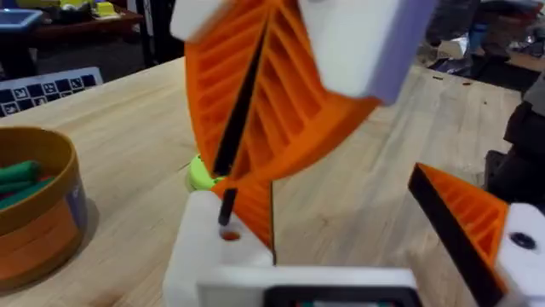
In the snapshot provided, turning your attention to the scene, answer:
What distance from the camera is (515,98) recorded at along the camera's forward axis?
0.763 meters

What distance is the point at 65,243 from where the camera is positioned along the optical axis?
0.964ft

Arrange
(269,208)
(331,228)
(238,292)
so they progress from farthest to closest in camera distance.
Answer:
(331,228) → (269,208) → (238,292)

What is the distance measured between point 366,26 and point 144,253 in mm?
315

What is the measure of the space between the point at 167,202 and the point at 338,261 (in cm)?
21.5

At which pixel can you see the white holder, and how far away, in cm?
[213,256], 10.1 cm

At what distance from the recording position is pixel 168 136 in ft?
1.644

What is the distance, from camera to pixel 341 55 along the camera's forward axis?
0.323 feet

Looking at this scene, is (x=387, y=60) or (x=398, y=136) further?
(x=398, y=136)

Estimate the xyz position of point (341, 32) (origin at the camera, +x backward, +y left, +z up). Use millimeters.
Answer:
(-97, -23, 39)

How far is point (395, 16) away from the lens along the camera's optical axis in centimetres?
8.9

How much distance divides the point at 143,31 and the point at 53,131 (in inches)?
109.67

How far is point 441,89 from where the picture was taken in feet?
2.497

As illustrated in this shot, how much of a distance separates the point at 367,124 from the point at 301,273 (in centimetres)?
54.8

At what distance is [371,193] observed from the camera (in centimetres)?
43.2

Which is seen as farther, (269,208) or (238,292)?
(269,208)

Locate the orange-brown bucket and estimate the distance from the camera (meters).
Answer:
(34, 212), 0.249 meters

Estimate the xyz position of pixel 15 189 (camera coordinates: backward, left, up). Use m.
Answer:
(-0.272, 0.223, -0.029)

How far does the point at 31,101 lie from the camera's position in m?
1.309
